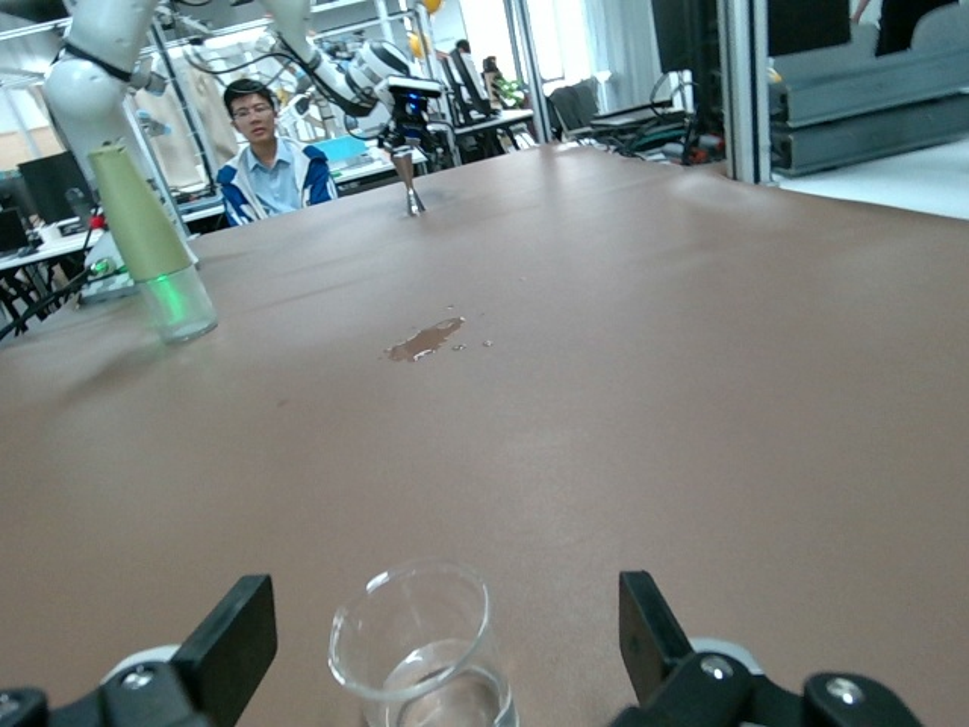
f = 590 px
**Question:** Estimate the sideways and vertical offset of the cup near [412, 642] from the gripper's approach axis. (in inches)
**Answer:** You'd move 0.8 inches left and 2.4 inches down.

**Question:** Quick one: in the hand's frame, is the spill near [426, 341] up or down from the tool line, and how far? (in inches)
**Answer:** You'd move 1.5 inches up.

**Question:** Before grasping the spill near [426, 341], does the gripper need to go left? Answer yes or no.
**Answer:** Yes

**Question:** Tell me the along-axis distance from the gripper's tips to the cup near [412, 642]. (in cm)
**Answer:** Estimated 6.8 centimeters.

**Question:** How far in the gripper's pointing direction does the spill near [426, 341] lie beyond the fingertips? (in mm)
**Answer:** Approx. 384 millimeters.

